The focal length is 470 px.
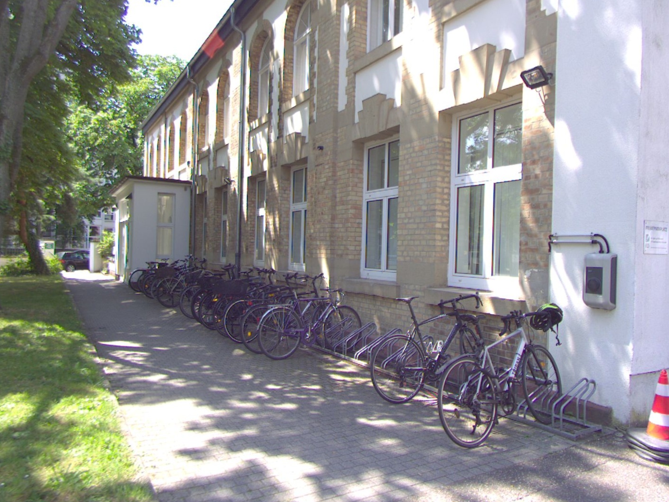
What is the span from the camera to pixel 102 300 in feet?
40.2

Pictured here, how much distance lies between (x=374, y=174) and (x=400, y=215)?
1867mm

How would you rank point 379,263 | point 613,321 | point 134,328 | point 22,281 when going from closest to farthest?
point 613,321 < point 379,263 < point 134,328 < point 22,281

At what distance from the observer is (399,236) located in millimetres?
6875

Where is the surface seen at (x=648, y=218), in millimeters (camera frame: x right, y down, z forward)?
(2793, -281, 4238)

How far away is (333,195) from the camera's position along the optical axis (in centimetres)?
846

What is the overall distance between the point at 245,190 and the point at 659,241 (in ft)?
31.9

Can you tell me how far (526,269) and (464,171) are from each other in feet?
5.28

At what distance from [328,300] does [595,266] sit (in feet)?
12.3

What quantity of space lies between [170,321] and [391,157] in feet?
17.1

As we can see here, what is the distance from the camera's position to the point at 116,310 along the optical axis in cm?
1068

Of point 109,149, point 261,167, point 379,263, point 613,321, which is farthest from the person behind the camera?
point 109,149

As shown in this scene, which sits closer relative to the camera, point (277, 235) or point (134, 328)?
point (134, 328)

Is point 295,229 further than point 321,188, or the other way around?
point 295,229

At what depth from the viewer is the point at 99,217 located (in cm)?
5759

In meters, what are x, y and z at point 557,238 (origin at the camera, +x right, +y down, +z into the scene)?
(2.17, -0.12, 4.62)

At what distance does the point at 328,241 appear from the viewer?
27.7 feet

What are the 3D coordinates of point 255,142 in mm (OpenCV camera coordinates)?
(-2000, -2652, 11797)

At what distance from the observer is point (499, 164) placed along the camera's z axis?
20.8 ft

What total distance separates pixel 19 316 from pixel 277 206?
5325mm

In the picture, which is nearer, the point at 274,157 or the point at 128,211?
the point at 274,157

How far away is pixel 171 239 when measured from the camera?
1677cm

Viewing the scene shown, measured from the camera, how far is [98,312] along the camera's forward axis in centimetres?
1033
